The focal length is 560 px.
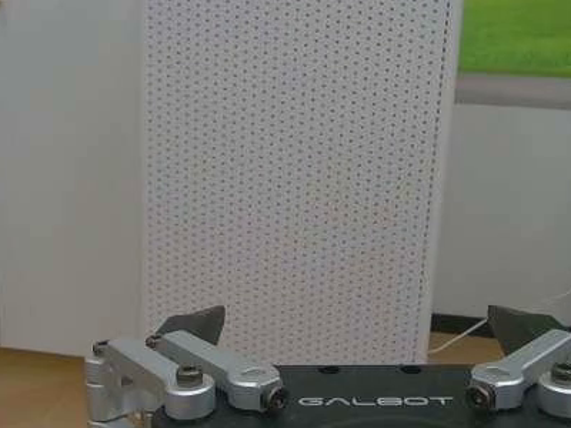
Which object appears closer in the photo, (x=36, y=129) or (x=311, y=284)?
(x=311, y=284)

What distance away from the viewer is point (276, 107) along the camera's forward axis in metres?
0.94

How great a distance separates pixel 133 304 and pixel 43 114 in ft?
1.48

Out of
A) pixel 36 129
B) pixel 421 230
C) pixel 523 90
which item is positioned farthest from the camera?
pixel 523 90

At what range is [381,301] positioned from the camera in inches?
38.54

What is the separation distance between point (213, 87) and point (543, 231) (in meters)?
1.08

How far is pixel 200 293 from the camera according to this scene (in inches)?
41.38

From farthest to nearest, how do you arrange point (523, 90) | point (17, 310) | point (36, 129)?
point (523, 90) > point (17, 310) > point (36, 129)

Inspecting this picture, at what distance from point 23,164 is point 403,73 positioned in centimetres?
84.6

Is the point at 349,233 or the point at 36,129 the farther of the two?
the point at 36,129

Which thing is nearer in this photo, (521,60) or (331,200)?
(331,200)

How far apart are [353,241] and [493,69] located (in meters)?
0.81

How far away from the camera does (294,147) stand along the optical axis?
37.31 inches

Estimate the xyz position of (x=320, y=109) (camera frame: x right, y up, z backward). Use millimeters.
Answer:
(59, 173, -924)

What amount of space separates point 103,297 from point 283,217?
0.54 m

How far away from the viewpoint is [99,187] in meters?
1.23

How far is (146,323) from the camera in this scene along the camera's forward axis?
1.09 m

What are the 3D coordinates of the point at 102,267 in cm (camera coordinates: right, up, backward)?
(-40.0, -11.7, -127.4)

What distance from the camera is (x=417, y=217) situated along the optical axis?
3.054ft

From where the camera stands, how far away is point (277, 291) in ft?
3.34

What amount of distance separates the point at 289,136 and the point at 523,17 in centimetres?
87.6

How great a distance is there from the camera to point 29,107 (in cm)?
121.6

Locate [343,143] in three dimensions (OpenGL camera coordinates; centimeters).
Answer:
(9.7, 11.7, -92.8)
